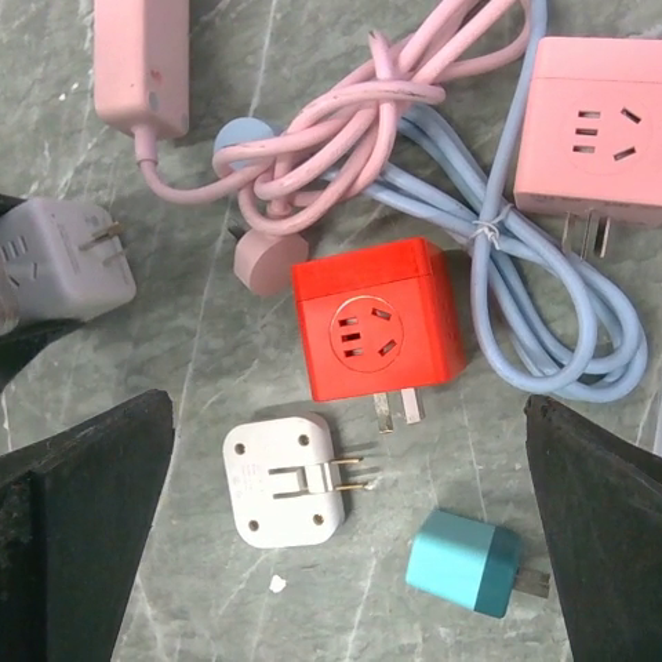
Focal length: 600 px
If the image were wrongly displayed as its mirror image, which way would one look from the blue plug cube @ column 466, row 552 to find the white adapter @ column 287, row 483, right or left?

right

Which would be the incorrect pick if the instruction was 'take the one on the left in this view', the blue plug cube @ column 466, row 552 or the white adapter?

the blue plug cube

